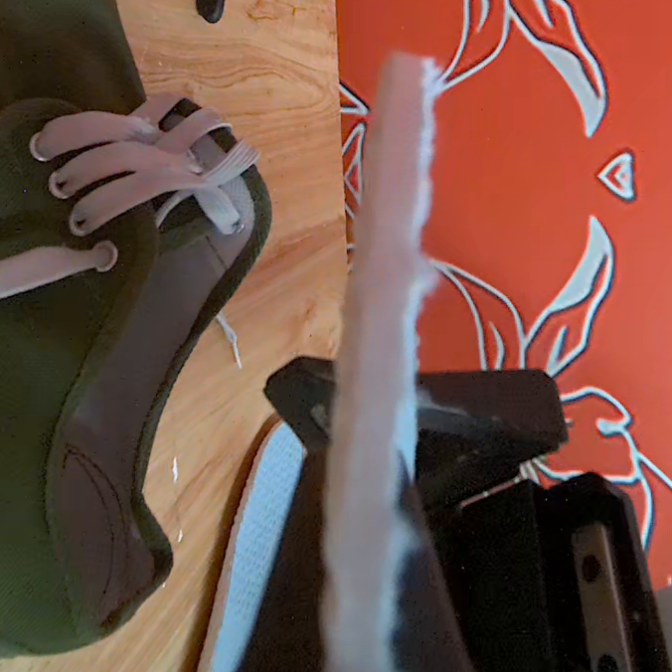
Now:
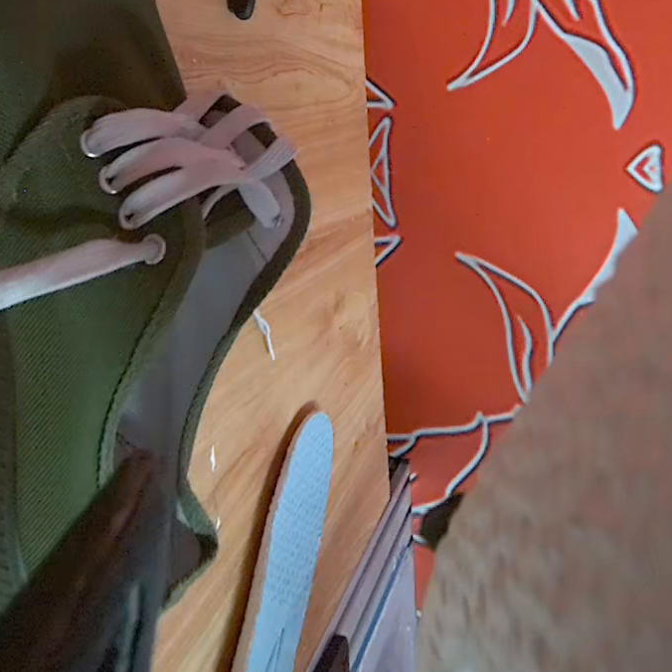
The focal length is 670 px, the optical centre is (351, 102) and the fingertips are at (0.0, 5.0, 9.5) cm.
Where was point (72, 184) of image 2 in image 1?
[19, 189]
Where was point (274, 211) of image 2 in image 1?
[233, 217]
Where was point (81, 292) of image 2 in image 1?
[27, 301]
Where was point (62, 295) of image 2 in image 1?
[6, 304]
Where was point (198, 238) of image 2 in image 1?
[152, 244]
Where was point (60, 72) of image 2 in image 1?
[10, 72]
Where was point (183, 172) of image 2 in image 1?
[137, 177]
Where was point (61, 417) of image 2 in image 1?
[6, 430]
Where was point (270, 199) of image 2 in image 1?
[229, 205]
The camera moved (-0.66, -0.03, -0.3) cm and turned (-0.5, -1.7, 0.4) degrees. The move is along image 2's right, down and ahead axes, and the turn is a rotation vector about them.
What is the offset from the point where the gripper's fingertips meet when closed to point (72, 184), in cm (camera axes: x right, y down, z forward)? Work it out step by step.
Match in image 1: (19, 189)
Lens distortion: small
With the camera's turn undone = (19, 189) rotated by (0.5, 1.7, -0.4) degrees = (44, 184)
Disparity in x = 44 - 72 = -28 px
Pixels from centre = 44 - 351 = -307 px
Depth = (focal length * move right - pixels from centre * move ahead) / disparity = (670 * (-0.66) - (-307) * (-0.3)) / (-28) = (-442.2 - 92.1) / (-28) = -534.3 / (-28) = 19.1 cm
Right of the camera = (x - centre x) * depth / focal length = (72 - 351) * 19.1 / 670 = -8.0 cm
Down from the camera = (y - centre y) * depth / focal length = (184 - 102) * 19.1 / 670 = 2.3 cm
From the fingertips = (right, down, depth) - fingertips = (-8.0, 2.3, 19.1) - (0.0, 5.0, 9.5) = (-8.0, -2.7, 9.6) cm
If I closed now, would that point be between the fingertips? no
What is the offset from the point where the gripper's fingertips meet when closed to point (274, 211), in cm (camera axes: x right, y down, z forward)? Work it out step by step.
Match in image 1: (233, 217)
Lens distortion: small
With the camera's turn undone = (233, 217) rotated by (0.5, 1.7, -0.4) degrees = (254, 211)
Disparity in x = 254 - 274 = -20 px
Pixels from centre = 254 - 351 = -97 px
Depth = (focal length * move right - pixels from centre * move ahead) / disparity = (670 * (-0.66) - (-97) * (-0.3)) / (-20) = (-442.2 - 29.1) / (-20) = -471.3 / (-20) = 23.6 cm
Right of the camera ~ -2.7 cm
Down from the camera ~ 3.6 cm
From the fingertips = (right, down, depth) - fingertips = (-2.7, 3.6, 23.6) - (0.0, 5.0, 9.5) = (-2.7, -1.4, 14.1) cm
If I closed now, would that point be between the fingertips? no
